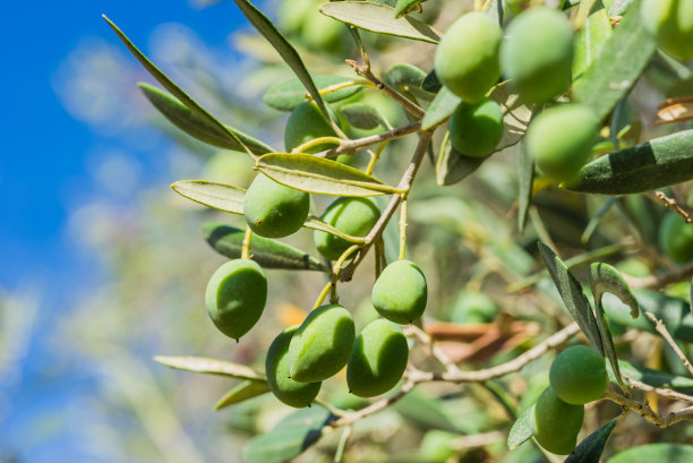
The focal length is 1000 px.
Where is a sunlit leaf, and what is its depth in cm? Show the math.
Pixel: (319, 176)
Opposite edges: (257, 162), (396, 191)
Size in pixels = √((396 − 257)² + (191 − 162)²) = 142 px
Actual size ≈ 4.1 cm
Distance = focal length × actual size ÷ size in pixels = 1000 × 4.1 ÷ 142 = 28.9 cm
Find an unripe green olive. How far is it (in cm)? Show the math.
Pixel: (538, 54)
Opposite edges: (537, 102), (540, 7)
Size in pixels = √((540 − 537)² + (102 − 7)²) = 95 px
Actual size ≈ 2.0 cm
Distance = focal length × actual size ÷ size in pixels = 1000 × 2.0 ÷ 95 = 21.1 cm
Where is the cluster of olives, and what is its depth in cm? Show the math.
Pixel: (567, 397)
Opposite edges: (546, 448), (590, 348)
Size in pixels = √((590 − 546)² + (448 − 348)²) = 109 px
Actual size ≈ 2.9 cm
Distance = focal length × actual size ÷ size in pixels = 1000 × 2.9 ÷ 109 = 26.6 cm
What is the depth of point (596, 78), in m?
0.231
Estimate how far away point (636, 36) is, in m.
0.232
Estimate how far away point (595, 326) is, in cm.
28.6
